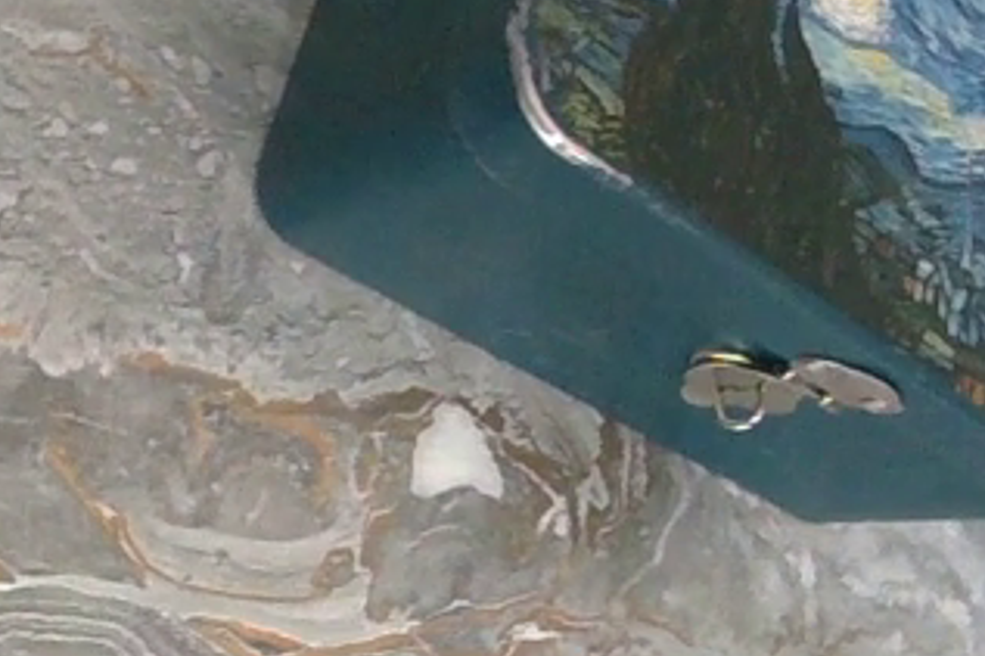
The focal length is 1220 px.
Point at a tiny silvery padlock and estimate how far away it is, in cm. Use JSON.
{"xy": [787, 390], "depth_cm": 20.5}
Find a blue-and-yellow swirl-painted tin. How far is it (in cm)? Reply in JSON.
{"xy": [818, 13], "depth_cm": 19.6}
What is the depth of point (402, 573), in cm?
21.9
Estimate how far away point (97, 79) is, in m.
0.20
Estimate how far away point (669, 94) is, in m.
0.17
